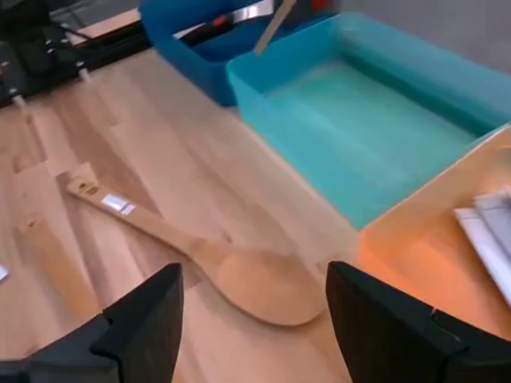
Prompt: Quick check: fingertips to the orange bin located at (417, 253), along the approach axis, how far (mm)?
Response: approximately 187 millimeters

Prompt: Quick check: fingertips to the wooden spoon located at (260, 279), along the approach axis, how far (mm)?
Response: approximately 179 millimeters

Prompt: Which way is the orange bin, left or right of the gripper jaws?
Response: right

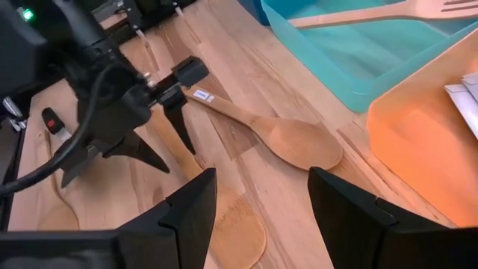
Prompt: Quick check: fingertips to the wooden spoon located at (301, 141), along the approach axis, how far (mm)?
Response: approximately 179 millimeters

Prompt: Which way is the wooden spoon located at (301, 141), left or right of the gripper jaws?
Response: right

